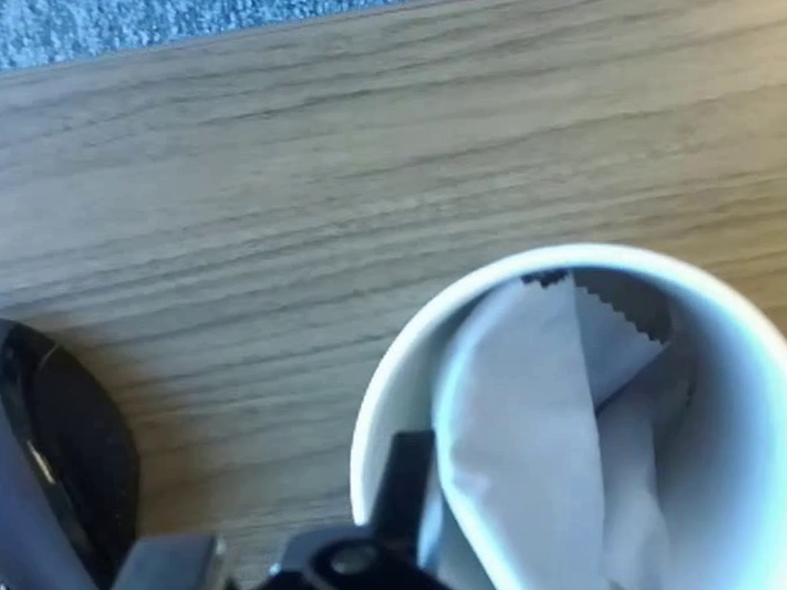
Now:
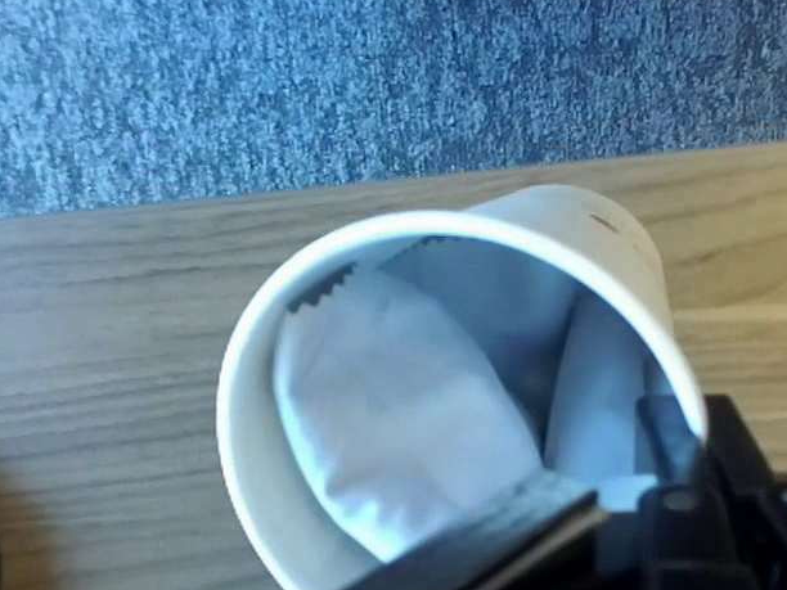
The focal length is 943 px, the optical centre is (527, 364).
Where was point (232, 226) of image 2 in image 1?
[407, 35]
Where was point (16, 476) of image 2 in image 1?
[152, 359]
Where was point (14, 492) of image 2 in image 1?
[153, 380]
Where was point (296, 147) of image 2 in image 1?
hidden
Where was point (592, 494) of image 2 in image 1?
moved
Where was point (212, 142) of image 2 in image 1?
hidden
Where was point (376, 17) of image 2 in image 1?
out of view
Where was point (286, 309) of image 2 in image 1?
moved
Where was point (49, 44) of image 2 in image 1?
out of view
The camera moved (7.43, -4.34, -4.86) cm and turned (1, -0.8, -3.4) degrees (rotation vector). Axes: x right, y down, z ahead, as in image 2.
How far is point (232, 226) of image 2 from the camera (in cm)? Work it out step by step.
Same point in image 1: (407, 35)
Lens distortion: small
Without the rotation = (407, 35) rotated by (-1, 0.8, 3.4) degrees = (440, 48)
Shift in x = 440 - 232 = 208 px
Pixels from centre = 440 - 527 = -87 px
Depth = (focal length × move right - pixels from centre × move ahead) / shift = (943 × 7.43 - (-87) × (-4.86)) / 208 = (7006.49 - 422.82) / 208 = 6583.67 / 208 = 31.7 cm
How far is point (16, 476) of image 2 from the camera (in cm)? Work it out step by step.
Same point in image 1: (152, 359)
Lens distortion: small
Without the rotation = (152, 359) rotated by (-1, 0.8, 3.4) degrees = (168, 354)
Shift in x = 168 - 16 = 152 px
Pixels from centre = 168 - 527 = -359 px
Depth = (focal length × move right - pixels from centre × move ahead) / shift = (943 × 7.43 - (-359) × (-4.86)) / 152 = (7006.49 - 1744.74) / 152 = 5261.75 / 152 = 34.6 cm
